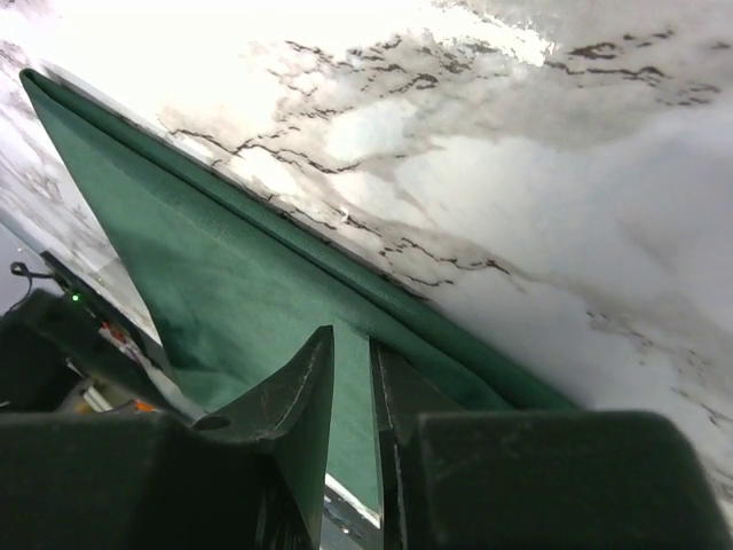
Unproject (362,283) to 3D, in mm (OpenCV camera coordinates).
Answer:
(-2, 2, 132)

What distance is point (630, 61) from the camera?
6.0 centimetres

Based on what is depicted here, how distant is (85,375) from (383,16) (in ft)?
1.044

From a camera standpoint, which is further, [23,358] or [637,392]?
[23,358]

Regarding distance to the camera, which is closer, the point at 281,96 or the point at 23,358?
the point at 281,96

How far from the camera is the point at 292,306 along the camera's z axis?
170 mm

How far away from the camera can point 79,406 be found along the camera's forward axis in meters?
0.322

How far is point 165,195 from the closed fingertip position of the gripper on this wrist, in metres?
0.087

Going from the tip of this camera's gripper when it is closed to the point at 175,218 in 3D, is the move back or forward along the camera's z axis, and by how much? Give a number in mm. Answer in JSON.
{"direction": "forward", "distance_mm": 28}

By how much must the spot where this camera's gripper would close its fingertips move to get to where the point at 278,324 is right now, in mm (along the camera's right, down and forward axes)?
(-33, 1, 43)

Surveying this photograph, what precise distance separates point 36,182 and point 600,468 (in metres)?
0.433

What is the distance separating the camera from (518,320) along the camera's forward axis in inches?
4.19

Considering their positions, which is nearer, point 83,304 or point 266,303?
point 266,303

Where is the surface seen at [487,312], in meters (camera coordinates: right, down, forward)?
(0.029, 0.009, 0.112)

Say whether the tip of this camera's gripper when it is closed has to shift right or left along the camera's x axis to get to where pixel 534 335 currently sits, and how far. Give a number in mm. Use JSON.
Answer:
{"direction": "right", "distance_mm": 45}

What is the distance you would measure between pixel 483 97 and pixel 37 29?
0.599 feet

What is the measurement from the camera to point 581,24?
0.199 feet

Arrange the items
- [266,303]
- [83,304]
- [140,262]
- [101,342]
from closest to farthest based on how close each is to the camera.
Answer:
[266,303], [140,262], [101,342], [83,304]

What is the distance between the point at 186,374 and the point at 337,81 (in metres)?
0.311

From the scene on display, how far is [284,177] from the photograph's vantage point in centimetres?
12.9

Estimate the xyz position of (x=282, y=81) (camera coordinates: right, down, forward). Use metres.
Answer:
(-0.020, -0.045, 0.104)

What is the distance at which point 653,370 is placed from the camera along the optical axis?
9.1cm

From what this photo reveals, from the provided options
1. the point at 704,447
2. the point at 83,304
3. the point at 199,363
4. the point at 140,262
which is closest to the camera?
the point at 704,447

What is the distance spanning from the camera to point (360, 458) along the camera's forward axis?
0.836 ft

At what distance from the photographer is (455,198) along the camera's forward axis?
0.095m

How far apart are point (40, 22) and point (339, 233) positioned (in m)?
0.141
